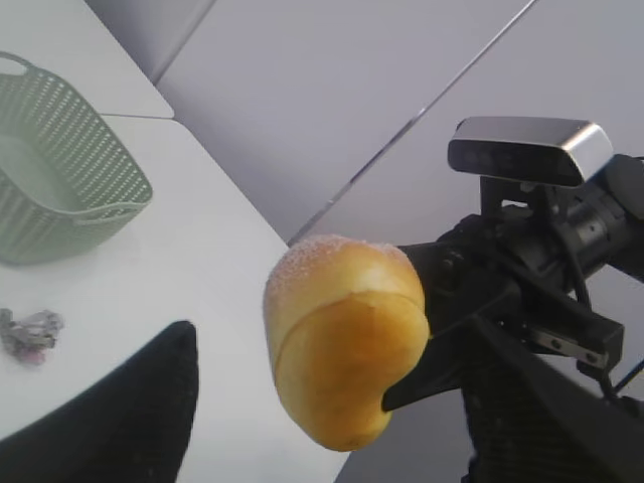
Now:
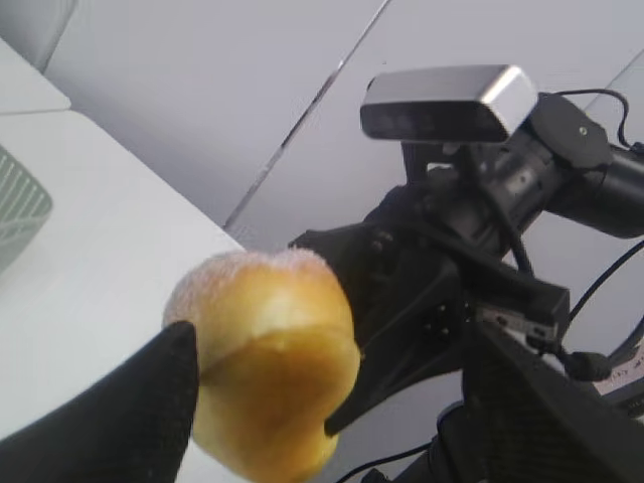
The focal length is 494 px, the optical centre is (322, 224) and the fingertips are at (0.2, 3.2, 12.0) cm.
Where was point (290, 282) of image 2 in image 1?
[383, 260]
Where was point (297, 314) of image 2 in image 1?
[388, 283]
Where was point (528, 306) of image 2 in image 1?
[582, 334]
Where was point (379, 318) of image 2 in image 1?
[439, 323]
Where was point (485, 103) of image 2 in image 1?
[565, 150]
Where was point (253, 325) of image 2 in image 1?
[353, 284]
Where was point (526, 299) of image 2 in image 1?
[581, 328]
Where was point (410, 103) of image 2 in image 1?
[496, 142]
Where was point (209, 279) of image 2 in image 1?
[318, 248]
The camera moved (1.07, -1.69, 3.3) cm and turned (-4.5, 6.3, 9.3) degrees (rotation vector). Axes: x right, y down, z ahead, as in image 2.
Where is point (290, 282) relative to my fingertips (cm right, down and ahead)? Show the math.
Match in image 1: (383, 260)
Lens distortion: small
With the camera's turn undone = (383, 260) rotated by (4.5, -6.3, -9.3) degrees = (330, 215)
Shift in y = 215 - 282 = -67 px
Pixels from centre = 215 - 224 = -9 px
Depth = (focal length × move down - pixels from centre × move ahead) / shift = (494 × (-1.69) - (-9) × 3.3) / (-67) = (-834.86 - (-29.7)) / (-67) = -805.16 / (-67) = 12.0 cm
Right of the camera = (x - centre x) × depth / focal length = (290 - 322) × 12.0 / 494 = -0.8 cm
Down from the camera = (y - centre y) × depth / focal length = (282 - 224) × 12.0 / 494 = 1.4 cm
From the fingertips = (right, down, depth) - fingertips = (-0.8, 1.4, 12.0) - (0.2, 3.2, 12.0) = (-1.0, -1.8, 0.0) cm
If I closed now, would that point be between the fingertips? maybe
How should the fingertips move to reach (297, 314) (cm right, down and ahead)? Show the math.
Match in image 1: (388, 283)
Lens distortion: small
With the camera's turn undone = (388, 283) rotated by (4.5, -6.3, -9.3) degrees = (339, 237)
Shift in y = 237 - 314 = -77 px
Pixels from centre = 237 - 224 = 13 px
Depth = (focal length × move down - pixels from centre × move ahead) / shift = (494 × (-1.69) - 13 × 3.3) / (-77) = (-834.86 - 42.9) / (-77) = -877.76 / (-77) = 11.4 cm
Right of the camera = (x - centre x) × depth / focal length = (297 - 322) × 11.4 / 494 = -0.6 cm
Down from the camera = (y - centre y) × depth / focal length = (314 - 224) × 11.4 / 494 = 2.1 cm
From the fingertips = (right, down, depth) - fingertips = (-0.6, 2.1, 11.4) - (0.2, 3.2, 12.0) = (-0.8, -1.1, -0.6) cm
If I closed now, would that point be between the fingertips? maybe
